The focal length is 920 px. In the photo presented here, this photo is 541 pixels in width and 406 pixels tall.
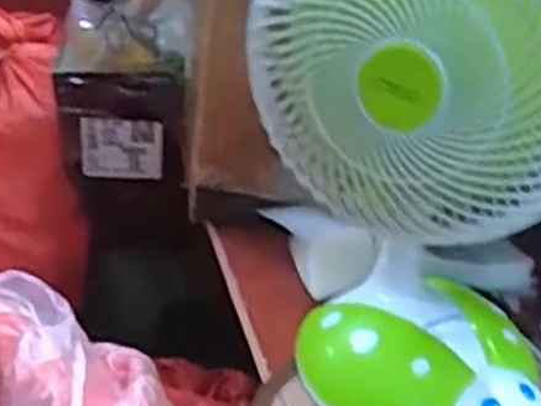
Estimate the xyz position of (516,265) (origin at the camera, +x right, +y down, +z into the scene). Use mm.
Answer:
(194, 49, 713)

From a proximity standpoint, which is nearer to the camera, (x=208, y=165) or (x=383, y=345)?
(x=383, y=345)

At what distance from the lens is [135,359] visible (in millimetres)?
548

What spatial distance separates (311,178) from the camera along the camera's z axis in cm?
55.1

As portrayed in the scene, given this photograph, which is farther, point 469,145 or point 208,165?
point 208,165

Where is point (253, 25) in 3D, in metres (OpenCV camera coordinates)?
(-0.010, -0.104, 0.541)

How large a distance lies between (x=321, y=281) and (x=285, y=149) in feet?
0.542

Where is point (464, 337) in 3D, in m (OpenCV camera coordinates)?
(0.129, 0.089, 0.602)

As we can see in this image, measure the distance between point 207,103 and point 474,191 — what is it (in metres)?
0.312

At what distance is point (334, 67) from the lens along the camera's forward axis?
0.503 metres

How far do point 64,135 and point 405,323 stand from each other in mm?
407

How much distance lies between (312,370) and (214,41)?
270 millimetres

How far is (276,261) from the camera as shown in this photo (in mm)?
800

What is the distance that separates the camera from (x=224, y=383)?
92.3 cm

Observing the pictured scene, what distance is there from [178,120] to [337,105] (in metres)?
0.332

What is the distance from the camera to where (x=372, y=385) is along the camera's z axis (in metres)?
0.626

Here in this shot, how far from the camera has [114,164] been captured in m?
0.855

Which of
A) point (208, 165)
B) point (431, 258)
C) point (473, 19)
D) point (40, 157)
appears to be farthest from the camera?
point (40, 157)

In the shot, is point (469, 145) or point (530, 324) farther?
point (530, 324)

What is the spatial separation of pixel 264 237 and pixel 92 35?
0.756 ft

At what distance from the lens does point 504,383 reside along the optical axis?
583 mm

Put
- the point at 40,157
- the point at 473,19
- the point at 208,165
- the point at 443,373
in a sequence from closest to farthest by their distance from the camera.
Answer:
1. the point at 473,19
2. the point at 443,373
3. the point at 208,165
4. the point at 40,157

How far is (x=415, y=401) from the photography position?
0.617 m
